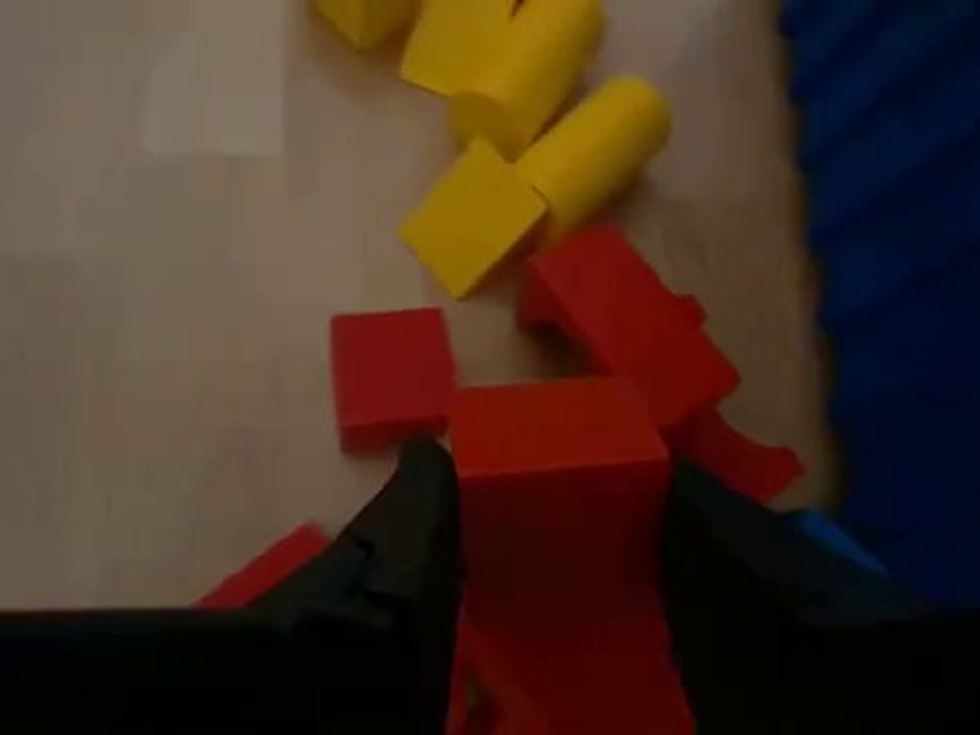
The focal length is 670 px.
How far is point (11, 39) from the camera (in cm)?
21.0
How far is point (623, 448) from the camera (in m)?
0.096
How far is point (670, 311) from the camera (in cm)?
18.3
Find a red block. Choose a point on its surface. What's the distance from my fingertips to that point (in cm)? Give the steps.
Where the fingertips would meet: pixel (553, 483), depth ≈ 10.9 cm
Red block: pixel (390, 354), depth ≈ 18.5 cm
Forward = object depth − fingertip depth = 18.5 − 10.9 = 7.6 cm
Right of the fingertips ≈ -3.8 cm
Down from the fingertips ≈ -2.3 cm
Distance = √(forward² + right² + down²) = √(7.6² + (-3.8)² + (-2.3)²) = 8.8 cm
